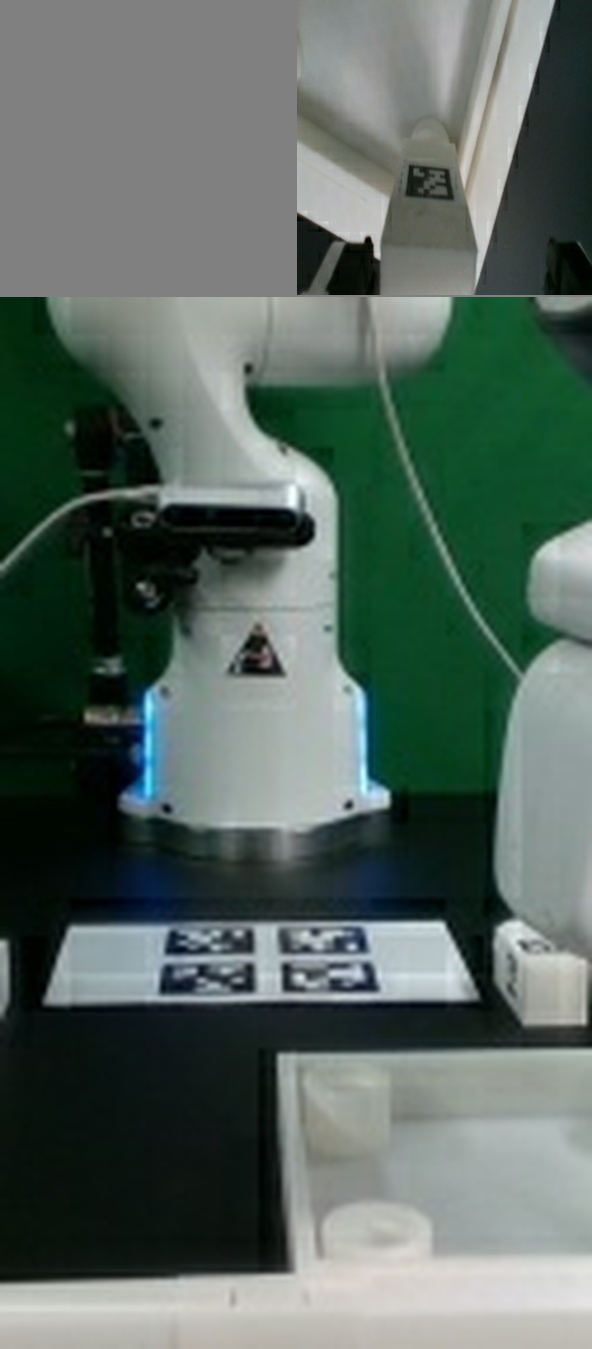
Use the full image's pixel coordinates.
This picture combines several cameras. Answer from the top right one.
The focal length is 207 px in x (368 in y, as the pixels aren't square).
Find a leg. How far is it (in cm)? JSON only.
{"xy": [427, 211], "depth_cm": 7.5}
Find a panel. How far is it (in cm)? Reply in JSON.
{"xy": [376, 79], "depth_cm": 15.1}
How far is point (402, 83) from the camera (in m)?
0.152
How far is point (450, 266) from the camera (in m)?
0.064
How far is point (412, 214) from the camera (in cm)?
7.3
